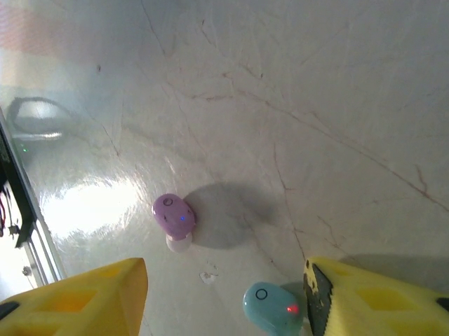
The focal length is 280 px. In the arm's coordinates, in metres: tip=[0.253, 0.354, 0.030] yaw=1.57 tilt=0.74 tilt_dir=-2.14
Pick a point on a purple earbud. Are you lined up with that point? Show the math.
Purple earbud: pixel (172, 213)
Spot straight below the gripper: (255, 254)
Offset right in the picture ≈ -0.034 m
Offset up in the picture ≈ 0.014 m
Picture right, in the arm's axes = (cos(yaw), sin(yaw)) = (cos(1.57), sin(1.57)) = (0.001, 1.000)
Picture up, in the arm's axes = (-sin(yaw), cos(yaw)) = (-1.000, 0.001)
Move = offset right × picture right + offset up × picture up = -0.034 × (0.001, 1.000) + 0.014 × (-1.000, 0.001) = (-0.014, -0.034) m
Target = tip + move = (0.253, 0.354) + (-0.014, -0.034) = (0.239, 0.320) m
Length of the move = √((-0.014)² + (-0.034)²) = 0.037 m
Lined up (within 0.02 m)? 0.037 ≥ 0.02, so no
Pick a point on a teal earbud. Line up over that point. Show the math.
Teal earbud: pixel (273, 307)
Spot straight below the gripper: (255, 254)
Offset right in the picture ≈ 0.014 m
Offset up in the picture ≈ -0.011 m
Picture right, in the arm's axes = (cos(yaw), sin(yaw)) = (cos(1.57), sin(1.57)) = (0.001, 1.000)
Picture up, in the arm's axes = (-sin(yaw), cos(yaw)) = (-1.000, 0.001)
Move = offset right × picture right + offset up × picture up = 0.014 × (0.001, 1.000) + (-0.011) × (-1.000, 0.001) = (0.011, 0.014) m
Target = tip + move = (0.253, 0.354) + (0.011, 0.014) = (0.264, 0.368) m
Length of the move = √(0.011² + 0.014²) = 0.018 m
Already lined up (within 0.02 m)? 0.018 < 0.02, so yes
